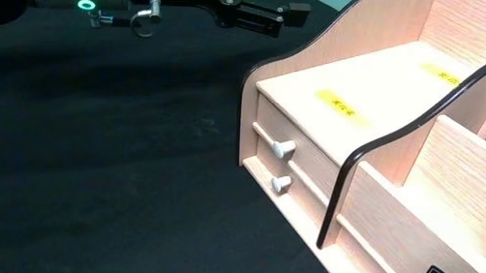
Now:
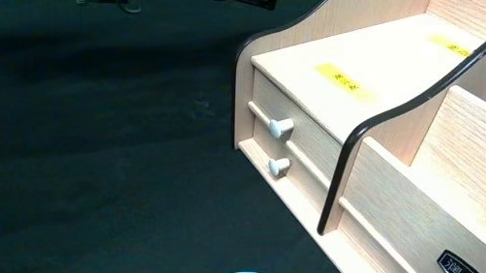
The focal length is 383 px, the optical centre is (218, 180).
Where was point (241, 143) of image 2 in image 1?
[245, 161]
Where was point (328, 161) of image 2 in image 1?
[327, 181]
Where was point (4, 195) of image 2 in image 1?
[22, 207]
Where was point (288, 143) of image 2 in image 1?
[290, 163]
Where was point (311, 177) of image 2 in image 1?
[311, 195]
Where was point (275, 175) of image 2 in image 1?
[277, 192]
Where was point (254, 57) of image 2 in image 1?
[258, 82]
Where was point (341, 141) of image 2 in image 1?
[339, 164]
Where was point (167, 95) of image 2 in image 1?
[175, 113]
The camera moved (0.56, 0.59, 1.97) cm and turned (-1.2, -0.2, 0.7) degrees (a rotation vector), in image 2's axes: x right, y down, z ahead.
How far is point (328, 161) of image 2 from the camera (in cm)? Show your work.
Match in image 1: (327, 181)
Lens distortion: small
Without the rotation = (327, 181) rotated by (1.2, 0.2, -0.7) degrees = (328, 172)
Parallax in y = 172 − 161 = 11 px
Pixels from centre = 172 − 180 = -8 px
Depth = (focal length × move down − pixels from centre × move ahead) / parallax = (383 × 0.59 − (-8) × 1.97) / 11 = (225.97 − (-15.76)) / 11 = 241.73 / 11 = 22.0 cm
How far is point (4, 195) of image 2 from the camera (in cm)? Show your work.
Match in image 1: (22, 207)
Lens distortion: small
Without the rotation = (22, 207) rotated by (1.2, 0.2, -0.7) degrees = (24, 201)
Parallax in x = 24 − 4 = 20 px
Pixels from centre = 24 − 218 = -194 px
Depth = (focal length × move right − pixels from centre × move ahead) / parallax = (383 × 0.56 − (-194) × 1.97) / 20 = (214.48 − (-382.18)) / 20 = 596.66 / 20 = 29.8 cm
